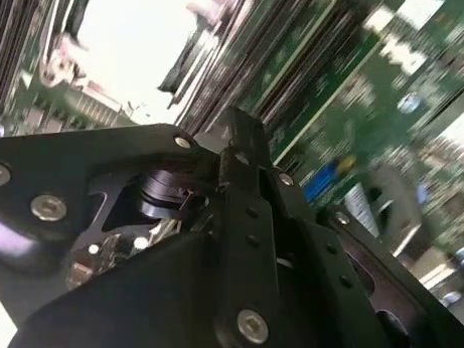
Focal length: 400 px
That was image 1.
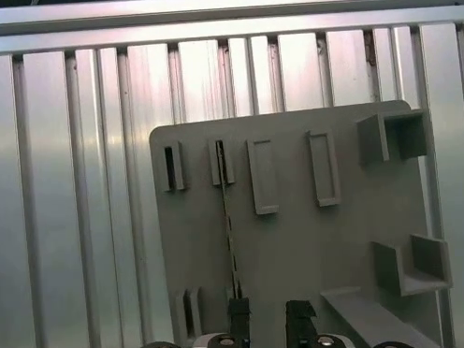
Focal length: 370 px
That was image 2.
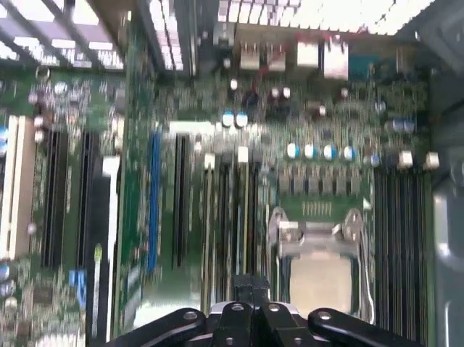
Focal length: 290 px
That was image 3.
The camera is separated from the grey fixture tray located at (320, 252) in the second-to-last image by 28.4 centimetres.
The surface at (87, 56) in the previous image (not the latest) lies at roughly 29.1 centimetres from the camera.
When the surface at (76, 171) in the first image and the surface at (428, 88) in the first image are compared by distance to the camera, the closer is the surface at (76, 171) in the first image.
